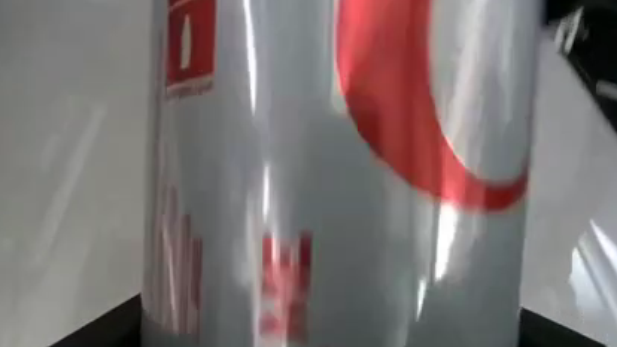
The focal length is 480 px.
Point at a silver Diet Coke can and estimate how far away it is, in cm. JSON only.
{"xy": [342, 113], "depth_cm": 5.9}
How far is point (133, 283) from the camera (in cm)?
19.3
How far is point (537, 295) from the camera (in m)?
0.248
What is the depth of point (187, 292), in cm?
6.5
